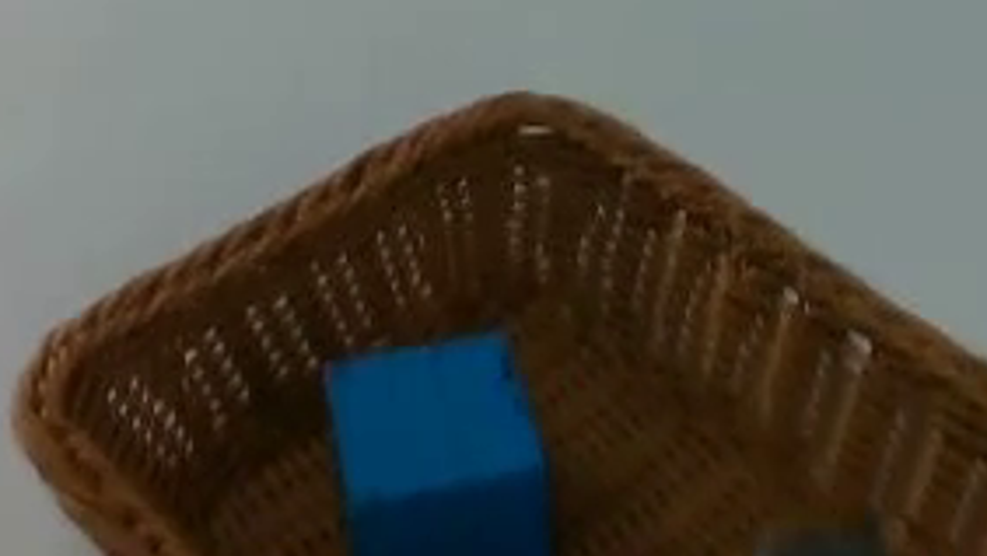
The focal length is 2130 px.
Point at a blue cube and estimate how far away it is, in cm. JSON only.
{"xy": [439, 456], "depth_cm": 52.7}
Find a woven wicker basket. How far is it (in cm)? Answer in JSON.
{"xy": [729, 389], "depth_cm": 59.6}
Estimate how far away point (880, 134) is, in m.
0.71
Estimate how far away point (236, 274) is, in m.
0.58
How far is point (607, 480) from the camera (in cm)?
58.6
